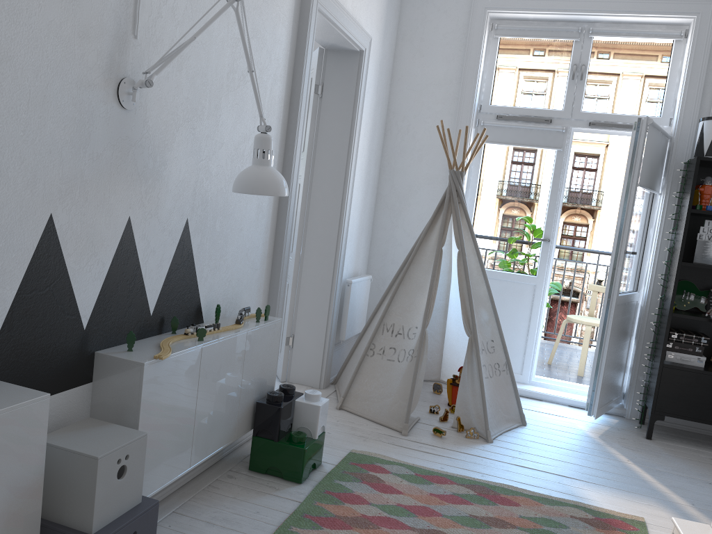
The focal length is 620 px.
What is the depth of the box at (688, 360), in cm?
375.9
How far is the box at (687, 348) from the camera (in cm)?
375.8
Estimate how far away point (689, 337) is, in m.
3.716
